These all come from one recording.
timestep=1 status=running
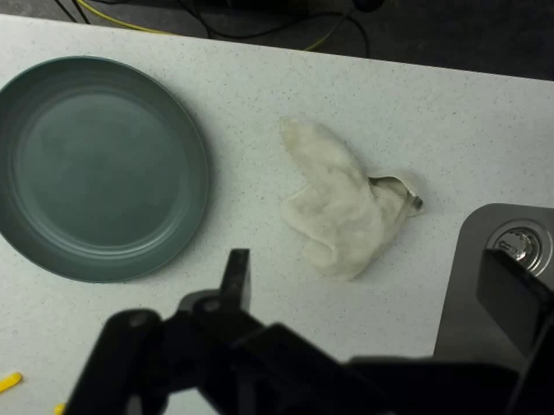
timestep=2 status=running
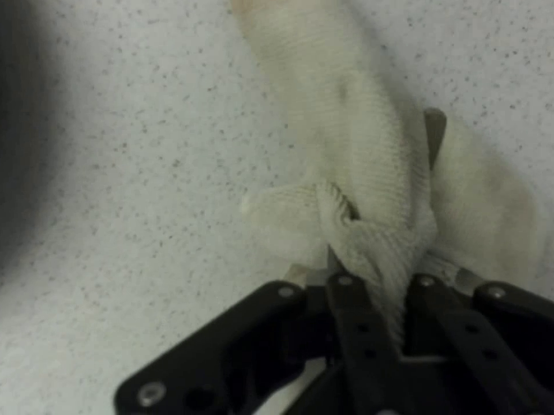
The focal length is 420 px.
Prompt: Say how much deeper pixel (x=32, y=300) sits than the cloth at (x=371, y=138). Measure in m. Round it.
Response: 0.06

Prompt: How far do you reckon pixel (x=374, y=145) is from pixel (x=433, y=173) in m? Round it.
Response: 0.04

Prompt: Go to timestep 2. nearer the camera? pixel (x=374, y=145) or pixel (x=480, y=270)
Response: pixel (x=374, y=145)

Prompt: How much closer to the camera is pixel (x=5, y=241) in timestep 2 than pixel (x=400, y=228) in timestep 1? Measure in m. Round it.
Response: 0.33

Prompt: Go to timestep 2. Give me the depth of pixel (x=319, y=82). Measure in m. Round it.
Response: 0.17

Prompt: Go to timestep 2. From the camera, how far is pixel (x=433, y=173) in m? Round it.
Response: 0.17

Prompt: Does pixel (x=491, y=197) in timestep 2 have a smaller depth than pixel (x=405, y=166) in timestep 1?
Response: yep

